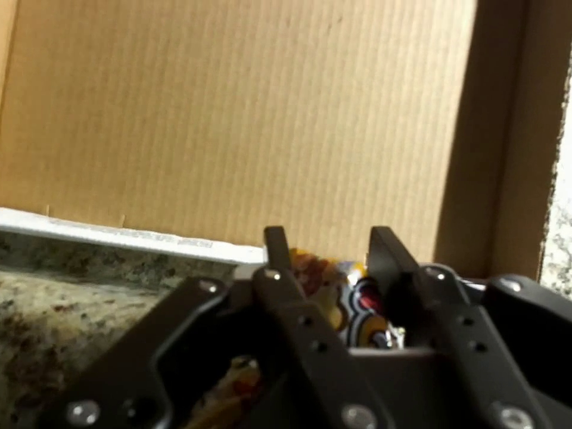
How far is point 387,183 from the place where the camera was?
27.7cm

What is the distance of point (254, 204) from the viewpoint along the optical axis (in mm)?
267

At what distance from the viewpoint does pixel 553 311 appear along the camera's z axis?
115 mm

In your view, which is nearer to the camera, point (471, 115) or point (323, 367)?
point (323, 367)

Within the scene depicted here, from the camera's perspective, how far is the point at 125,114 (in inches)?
10.14

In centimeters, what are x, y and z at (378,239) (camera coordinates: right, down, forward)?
(3.5, 0.9, 17.0)

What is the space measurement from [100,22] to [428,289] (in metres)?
0.242

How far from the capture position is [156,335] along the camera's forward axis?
9.7 cm

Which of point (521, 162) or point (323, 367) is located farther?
point (521, 162)

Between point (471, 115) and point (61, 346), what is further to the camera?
point (471, 115)

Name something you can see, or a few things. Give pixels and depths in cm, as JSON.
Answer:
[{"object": "yellow-orange packet", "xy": [357, 310], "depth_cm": 14.9}]

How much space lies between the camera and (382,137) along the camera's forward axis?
0.277 meters

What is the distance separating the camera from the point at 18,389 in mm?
145

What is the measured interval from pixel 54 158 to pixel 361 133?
0.187 m

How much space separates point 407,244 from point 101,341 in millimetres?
193

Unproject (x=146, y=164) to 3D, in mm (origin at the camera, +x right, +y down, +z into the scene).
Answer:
(-84, -30, 259)

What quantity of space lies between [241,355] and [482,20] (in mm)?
268

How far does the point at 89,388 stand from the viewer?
0.081 m
